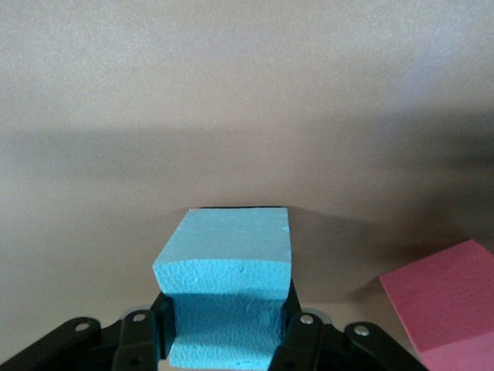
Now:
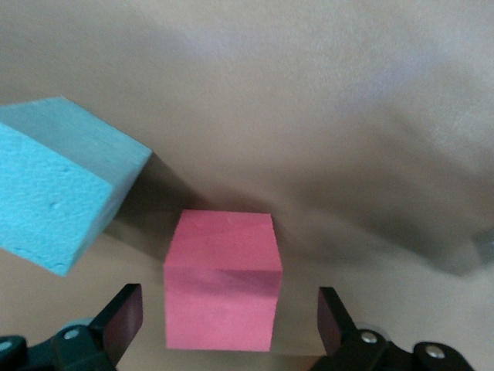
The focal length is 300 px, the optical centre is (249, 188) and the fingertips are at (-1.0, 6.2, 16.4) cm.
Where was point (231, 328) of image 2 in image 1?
out of view
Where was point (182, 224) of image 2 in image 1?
[394, 295]
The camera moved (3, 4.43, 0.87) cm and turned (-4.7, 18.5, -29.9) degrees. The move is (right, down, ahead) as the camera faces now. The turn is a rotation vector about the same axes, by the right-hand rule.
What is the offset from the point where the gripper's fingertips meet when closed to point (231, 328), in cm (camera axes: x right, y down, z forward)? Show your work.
Same point in image 1: out of view, so can't triangulate
Depth ≈ 16.3 cm
Right of the camera = (x - centre x) × depth / focal length = (231 - 249) × 16.3 / 300 = -1.0 cm
Down from the camera = (y - centre y) × depth / focal length = (328 - 188) × 16.3 / 300 = 7.6 cm
From the fingertips = (right, down, depth) - fingertips = (-1.0, 7.6, 16.3) - (-1.0, 6.2, 16.4) = (0.0, 1.4, -0.1) cm
Is that point where the fingertips would close? maybe
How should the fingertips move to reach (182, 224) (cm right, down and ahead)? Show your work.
Same point in image 1: (394, 295)
Lens distortion: small
Without the rotation = (394, 295) rotated by (4.7, -18.5, 29.9) degrees = (231, 292)
Shift in y = 292 - 224 = 68 px
Pixels from centre = 292 - 188 = 104 px
Depth = (focal length × move down - pixels from centre × move ahead) / shift = (300 × 4.43 - 104 × 0.87) / 68 = (1329 - 90.48) / 68 = 1238.52 / 68 = 18.2 cm
Right of the camera = (x - centre x) × depth / focal length = (182 - 249) × 18.2 / 300 = -4.1 cm
Down from the camera = (y - centre y) × depth / focal length = (224 - 188) × 18.2 / 300 = 2.2 cm
From the fingertips = (right, down, depth) - fingertips = (-4.1, 2.2, 18.2) - (-1.0, 6.2, 16.4) = (-3.1, -4.0, 1.8) cm
Is that point where the fingertips would close? no
